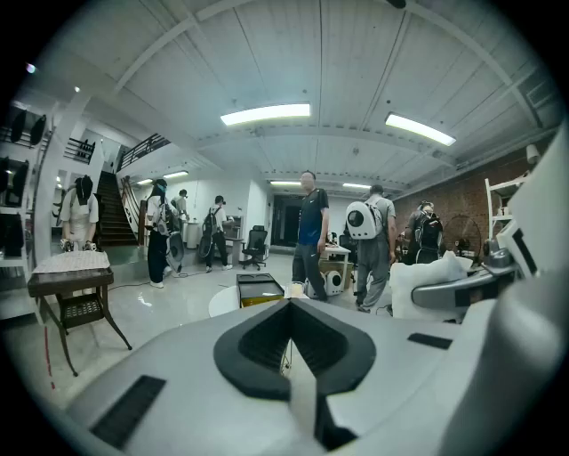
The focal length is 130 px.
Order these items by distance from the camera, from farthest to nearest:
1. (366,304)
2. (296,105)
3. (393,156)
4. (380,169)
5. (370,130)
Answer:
(380,169) → (393,156) → (370,130) → (366,304) → (296,105)

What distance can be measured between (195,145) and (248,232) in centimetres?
247.9

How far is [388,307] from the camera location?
5.174 feet

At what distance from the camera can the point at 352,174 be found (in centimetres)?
353.5

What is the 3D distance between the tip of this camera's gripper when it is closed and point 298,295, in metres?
0.546

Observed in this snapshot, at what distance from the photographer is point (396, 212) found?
3.993 m

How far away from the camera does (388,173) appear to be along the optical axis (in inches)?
120.09

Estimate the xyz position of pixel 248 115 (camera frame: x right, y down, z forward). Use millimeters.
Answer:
(-469, -1426, 1356)

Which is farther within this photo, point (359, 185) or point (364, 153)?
point (359, 185)

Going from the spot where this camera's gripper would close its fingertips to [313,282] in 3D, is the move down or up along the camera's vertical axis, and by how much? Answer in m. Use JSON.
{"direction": "down", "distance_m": 0.632}

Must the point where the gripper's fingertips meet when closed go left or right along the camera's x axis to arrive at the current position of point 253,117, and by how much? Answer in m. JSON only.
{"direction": "left", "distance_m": 0.416}

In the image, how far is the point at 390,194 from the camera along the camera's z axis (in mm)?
4133

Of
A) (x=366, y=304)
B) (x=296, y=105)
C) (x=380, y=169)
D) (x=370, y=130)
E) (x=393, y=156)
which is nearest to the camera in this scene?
(x=296, y=105)

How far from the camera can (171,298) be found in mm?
1313

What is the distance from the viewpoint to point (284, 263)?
3.919 m

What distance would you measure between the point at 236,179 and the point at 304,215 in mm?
2692

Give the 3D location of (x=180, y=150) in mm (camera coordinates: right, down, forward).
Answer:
(-2697, -2009, 2599)

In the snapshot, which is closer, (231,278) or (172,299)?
(172,299)

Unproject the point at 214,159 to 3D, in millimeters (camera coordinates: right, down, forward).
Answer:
(-1856, -1801, 3036)

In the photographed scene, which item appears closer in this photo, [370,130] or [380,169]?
[370,130]

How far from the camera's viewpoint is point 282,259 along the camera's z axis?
438.9 centimetres

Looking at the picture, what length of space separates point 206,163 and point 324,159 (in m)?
3.305

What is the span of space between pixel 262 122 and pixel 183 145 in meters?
1.730

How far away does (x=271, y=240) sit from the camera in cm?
504.4

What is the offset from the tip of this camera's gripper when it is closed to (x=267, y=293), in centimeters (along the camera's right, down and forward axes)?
(-9.1, 23.5, 45.1)

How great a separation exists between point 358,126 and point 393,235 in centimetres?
179.9

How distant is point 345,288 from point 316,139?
286.4 cm
